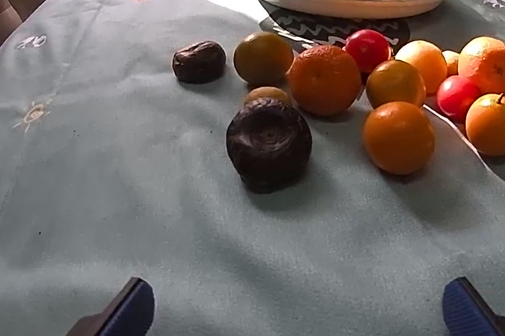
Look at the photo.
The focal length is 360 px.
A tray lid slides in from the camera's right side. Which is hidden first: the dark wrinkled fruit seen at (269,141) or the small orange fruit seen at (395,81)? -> the small orange fruit
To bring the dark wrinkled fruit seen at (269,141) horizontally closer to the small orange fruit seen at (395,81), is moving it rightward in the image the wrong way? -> no
